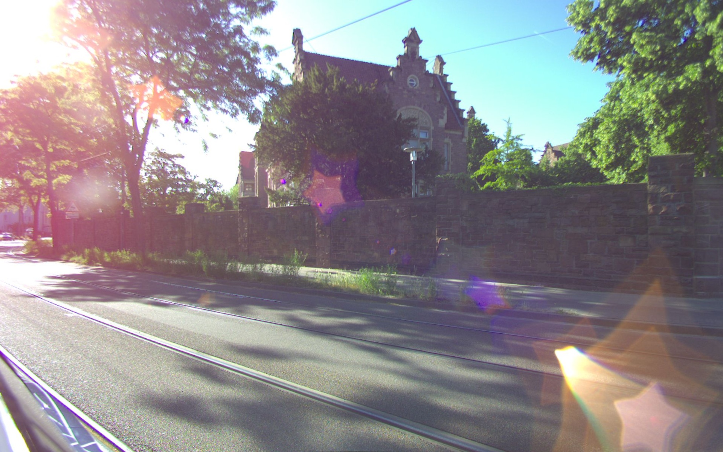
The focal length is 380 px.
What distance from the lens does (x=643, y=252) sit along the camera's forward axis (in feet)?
25.6

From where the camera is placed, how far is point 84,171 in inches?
1494

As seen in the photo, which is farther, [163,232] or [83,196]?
[83,196]

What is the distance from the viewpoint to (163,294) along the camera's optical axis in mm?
9576

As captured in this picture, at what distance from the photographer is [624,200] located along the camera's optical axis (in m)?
8.04

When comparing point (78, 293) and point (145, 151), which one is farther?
point (145, 151)

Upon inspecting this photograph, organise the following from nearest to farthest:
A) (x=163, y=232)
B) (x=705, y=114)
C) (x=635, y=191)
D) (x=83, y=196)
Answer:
(x=635, y=191) → (x=705, y=114) → (x=163, y=232) → (x=83, y=196)

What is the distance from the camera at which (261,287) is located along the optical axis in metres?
10.0

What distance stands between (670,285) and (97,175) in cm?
4324

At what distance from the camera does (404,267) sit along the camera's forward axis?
11250 millimetres

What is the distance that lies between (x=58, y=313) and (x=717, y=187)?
12.7 m

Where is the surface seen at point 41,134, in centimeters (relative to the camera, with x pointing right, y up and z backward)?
(-1864, 520, -2225)

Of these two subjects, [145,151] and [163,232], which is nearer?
[145,151]

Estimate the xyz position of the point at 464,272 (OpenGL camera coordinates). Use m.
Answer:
(2.92, -1.25, -10.08)

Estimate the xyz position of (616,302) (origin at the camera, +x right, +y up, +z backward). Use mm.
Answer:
(4874, -1410, -7035)

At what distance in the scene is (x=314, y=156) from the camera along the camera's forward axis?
1826cm

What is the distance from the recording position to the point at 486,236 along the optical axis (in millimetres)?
9850

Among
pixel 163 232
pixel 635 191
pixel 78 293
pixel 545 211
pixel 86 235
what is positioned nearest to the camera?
pixel 635 191

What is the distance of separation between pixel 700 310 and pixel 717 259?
5.77 ft

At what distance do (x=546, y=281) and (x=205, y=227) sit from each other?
602 inches

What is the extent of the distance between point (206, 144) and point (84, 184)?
24321mm

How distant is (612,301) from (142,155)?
1596 centimetres

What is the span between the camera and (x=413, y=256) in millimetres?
11171
